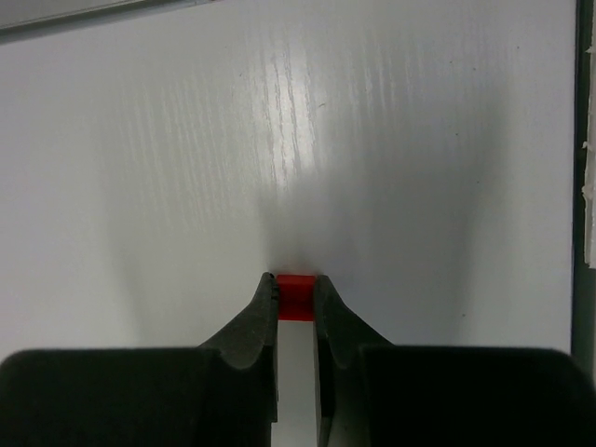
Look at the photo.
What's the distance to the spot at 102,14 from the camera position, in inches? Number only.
5.6
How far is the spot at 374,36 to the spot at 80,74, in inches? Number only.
4.5
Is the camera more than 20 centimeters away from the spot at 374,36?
No
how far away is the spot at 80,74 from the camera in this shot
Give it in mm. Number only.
142
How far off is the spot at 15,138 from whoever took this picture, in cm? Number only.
15.1
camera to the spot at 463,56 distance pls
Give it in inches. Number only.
5.0
